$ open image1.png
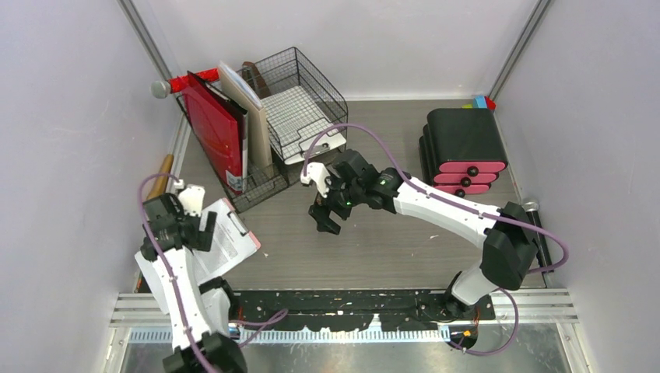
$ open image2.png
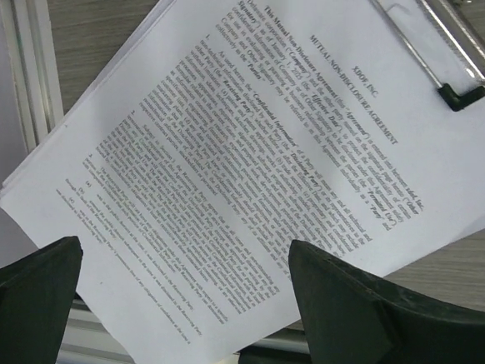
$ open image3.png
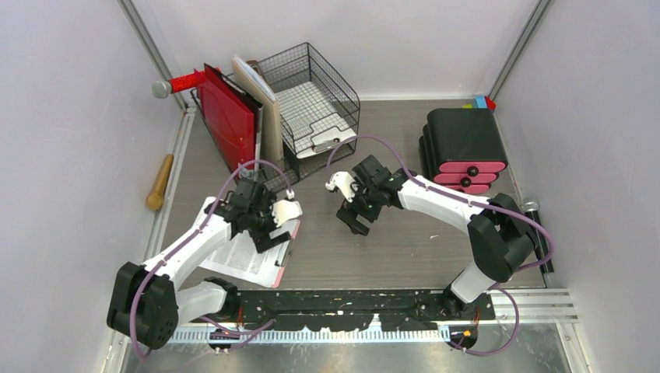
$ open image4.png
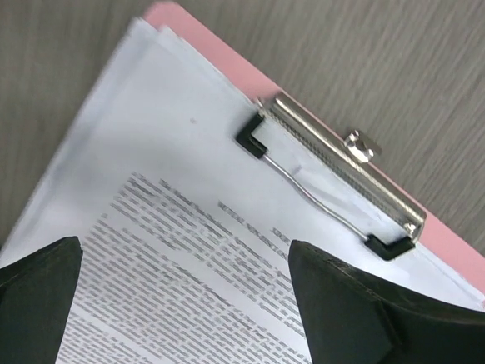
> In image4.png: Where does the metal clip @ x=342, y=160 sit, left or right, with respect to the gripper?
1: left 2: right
2
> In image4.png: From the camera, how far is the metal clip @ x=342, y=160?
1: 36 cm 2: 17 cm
2
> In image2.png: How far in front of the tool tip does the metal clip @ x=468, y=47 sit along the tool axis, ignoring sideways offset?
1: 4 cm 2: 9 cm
2
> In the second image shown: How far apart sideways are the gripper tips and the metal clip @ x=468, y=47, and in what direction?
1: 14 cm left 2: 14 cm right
2
